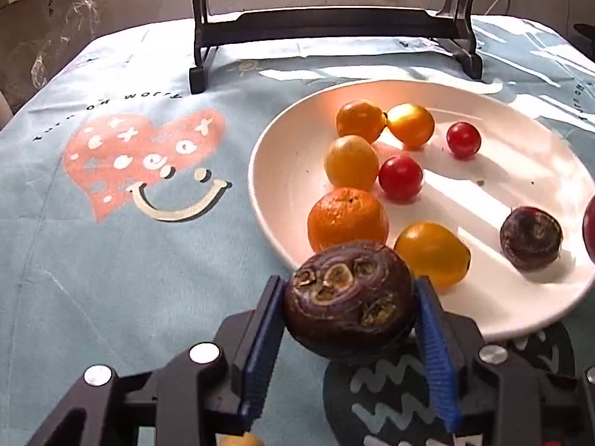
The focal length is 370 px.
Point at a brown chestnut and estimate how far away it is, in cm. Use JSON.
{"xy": [348, 299], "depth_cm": 10.4}
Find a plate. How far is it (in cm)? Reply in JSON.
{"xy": [288, 230], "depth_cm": 21.1}
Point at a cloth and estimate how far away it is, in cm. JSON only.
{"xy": [48, 260], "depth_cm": 19.1}
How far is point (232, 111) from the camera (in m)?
0.328
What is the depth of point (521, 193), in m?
0.272
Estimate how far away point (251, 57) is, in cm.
44.0
